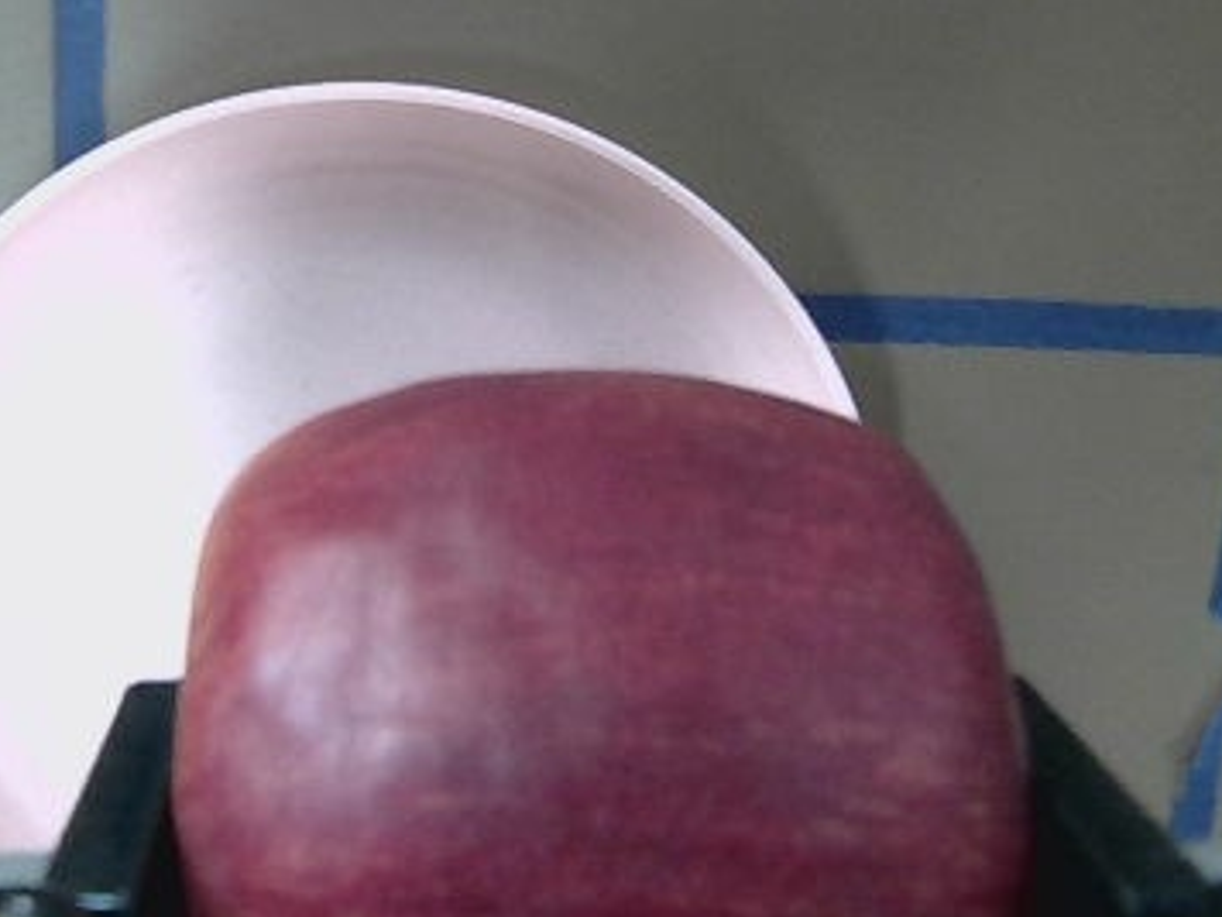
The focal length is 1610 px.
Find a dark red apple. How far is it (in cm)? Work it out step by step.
Position in the image: (605, 781)
Opposite edges: (176, 783), (1021, 783)
Size in the image = 1021 − 176 = 845 px
Actual size ≈ 6.8 cm
Depth = focal length × actual size / size in the image = 1610 × 6.8 / 845 = 13.0 cm
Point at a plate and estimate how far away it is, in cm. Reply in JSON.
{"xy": [262, 259], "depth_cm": 30.6}
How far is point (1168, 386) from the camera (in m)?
0.33
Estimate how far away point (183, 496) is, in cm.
32.2
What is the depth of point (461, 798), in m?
0.12
